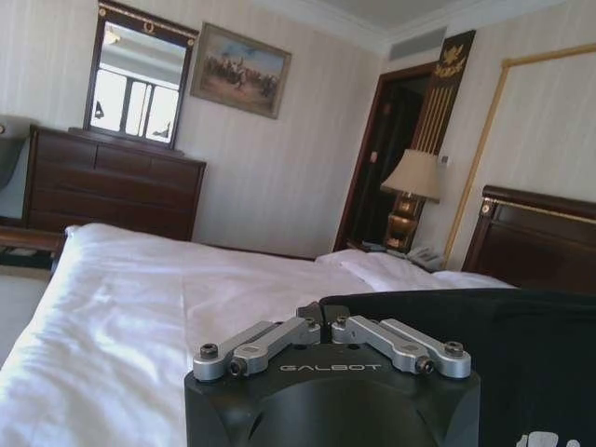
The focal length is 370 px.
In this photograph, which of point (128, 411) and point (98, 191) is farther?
point (98, 191)

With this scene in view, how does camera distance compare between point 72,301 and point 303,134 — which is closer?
point 72,301

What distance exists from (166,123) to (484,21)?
2542mm

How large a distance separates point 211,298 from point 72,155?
2134mm

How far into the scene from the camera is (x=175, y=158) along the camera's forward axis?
2.757m

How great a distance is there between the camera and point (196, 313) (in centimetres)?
89.6

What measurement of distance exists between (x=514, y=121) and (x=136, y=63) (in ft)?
9.087

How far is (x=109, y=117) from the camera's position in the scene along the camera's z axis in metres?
2.927

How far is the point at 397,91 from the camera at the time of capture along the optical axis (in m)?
3.552

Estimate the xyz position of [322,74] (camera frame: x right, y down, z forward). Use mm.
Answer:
(220, -1474, 3506)

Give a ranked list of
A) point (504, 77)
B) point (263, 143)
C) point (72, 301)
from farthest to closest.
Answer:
point (263, 143) → point (504, 77) → point (72, 301)

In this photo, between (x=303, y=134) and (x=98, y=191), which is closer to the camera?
(x=98, y=191)

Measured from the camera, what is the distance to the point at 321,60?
346.6 cm

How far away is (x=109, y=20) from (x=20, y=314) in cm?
258.9

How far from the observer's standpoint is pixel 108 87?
2.869 m

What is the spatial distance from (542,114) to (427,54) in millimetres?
1324

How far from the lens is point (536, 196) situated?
6.385ft

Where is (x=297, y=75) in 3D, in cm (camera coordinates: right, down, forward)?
(-2.0, -143.0, 342.1)

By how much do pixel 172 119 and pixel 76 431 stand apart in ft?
9.715

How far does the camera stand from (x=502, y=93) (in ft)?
7.620

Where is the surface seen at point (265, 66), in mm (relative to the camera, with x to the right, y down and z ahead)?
(-304, -1460, 3290)

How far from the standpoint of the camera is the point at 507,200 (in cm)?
210.2

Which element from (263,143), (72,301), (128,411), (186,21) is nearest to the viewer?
(128,411)
